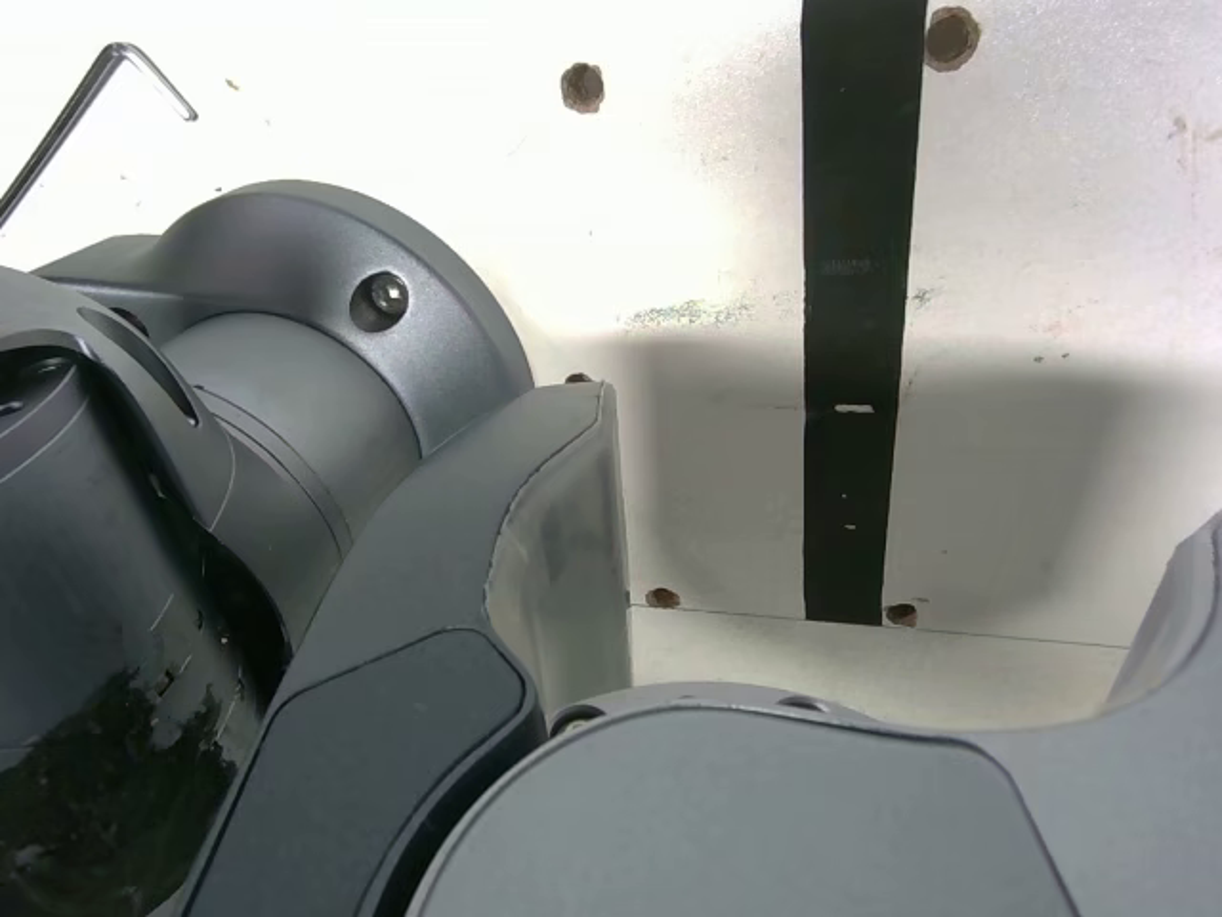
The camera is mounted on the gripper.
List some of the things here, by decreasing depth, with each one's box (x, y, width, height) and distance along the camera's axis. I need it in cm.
- metal hex key: [0, 42, 199, 187]; 15.9 cm
- black tape strip: [802, 0, 124, 625]; 12.7 cm

